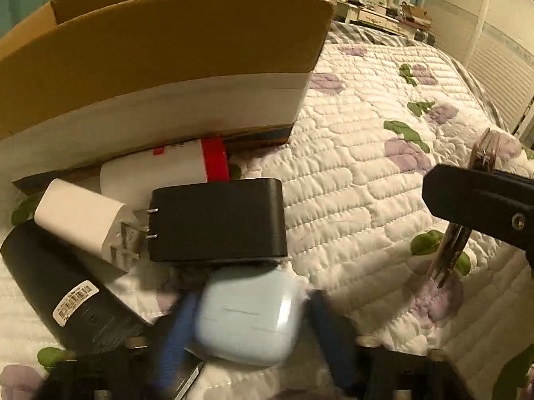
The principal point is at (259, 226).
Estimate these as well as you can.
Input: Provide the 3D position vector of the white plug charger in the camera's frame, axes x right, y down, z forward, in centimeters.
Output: (-8.1, -0.8, 9.4)
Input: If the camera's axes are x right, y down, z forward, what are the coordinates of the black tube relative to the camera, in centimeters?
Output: (-9.7, 2.7, 9.5)
